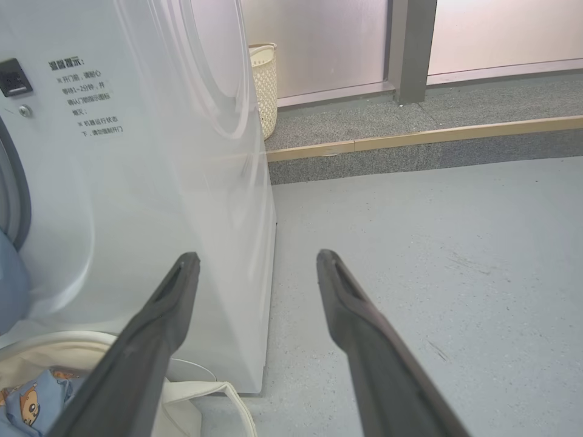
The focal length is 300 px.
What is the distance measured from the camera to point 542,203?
0.749m

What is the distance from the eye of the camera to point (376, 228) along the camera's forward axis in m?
0.749

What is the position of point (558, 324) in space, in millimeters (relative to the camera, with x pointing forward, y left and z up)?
(514, -426, -170)

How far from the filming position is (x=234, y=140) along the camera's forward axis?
1.257 feet

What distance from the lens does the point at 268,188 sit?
68.8 centimetres

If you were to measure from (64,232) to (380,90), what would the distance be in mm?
1064

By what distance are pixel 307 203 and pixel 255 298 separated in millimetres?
460

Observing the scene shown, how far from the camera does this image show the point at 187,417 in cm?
37.2

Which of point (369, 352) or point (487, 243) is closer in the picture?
point (369, 352)

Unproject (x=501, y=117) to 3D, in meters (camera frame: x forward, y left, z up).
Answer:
(0.879, -0.576, 0.279)

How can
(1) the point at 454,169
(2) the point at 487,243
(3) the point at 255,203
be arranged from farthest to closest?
(1) the point at 454,169, (2) the point at 487,243, (3) the point at 255,203

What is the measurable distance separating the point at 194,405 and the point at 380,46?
47.07 inches

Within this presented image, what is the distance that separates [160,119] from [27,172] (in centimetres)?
14.3

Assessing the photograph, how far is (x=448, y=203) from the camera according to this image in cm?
79.8

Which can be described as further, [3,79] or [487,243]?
[487,243]

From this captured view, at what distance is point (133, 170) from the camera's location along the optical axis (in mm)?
203

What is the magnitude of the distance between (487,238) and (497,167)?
0.315 m

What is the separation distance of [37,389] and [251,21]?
1.128 meters

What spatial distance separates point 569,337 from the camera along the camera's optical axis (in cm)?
49.5

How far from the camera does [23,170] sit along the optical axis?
0.225 metres

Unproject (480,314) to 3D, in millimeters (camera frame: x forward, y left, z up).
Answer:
(544, -318, -164)

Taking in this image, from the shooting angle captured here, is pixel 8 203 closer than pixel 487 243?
Yes

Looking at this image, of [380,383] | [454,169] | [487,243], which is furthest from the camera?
[454,169]
